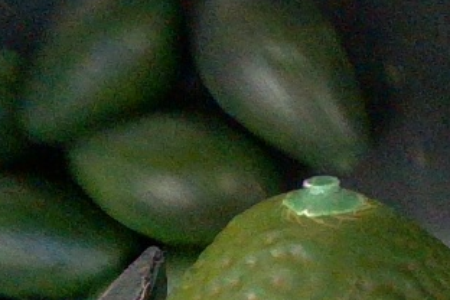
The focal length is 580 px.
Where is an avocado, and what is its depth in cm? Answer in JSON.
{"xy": [273, 64], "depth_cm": 22.0}
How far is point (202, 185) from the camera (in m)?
0.224
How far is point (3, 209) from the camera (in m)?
0.241
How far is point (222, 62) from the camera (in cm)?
23.0
